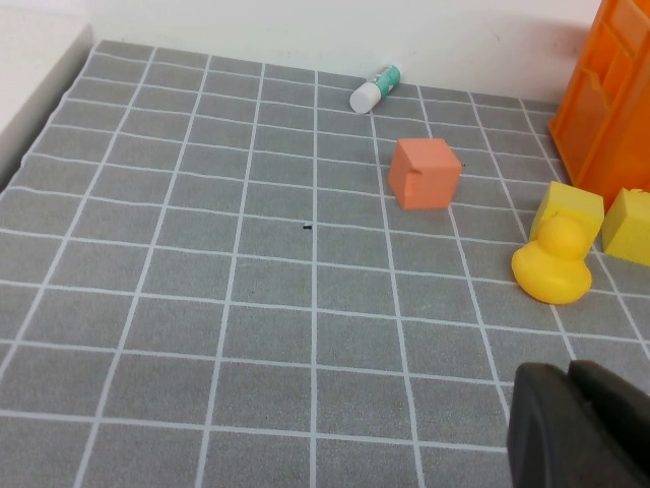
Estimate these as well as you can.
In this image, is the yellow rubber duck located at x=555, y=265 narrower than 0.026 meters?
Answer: no
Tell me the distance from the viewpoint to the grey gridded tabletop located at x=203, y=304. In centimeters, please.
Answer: 35.0 centimeters, roughly.
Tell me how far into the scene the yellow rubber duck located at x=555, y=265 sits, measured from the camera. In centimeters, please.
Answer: 38.0 centimeters from the camera.
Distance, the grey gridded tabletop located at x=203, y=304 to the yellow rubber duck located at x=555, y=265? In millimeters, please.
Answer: It's about 214 millimeters.
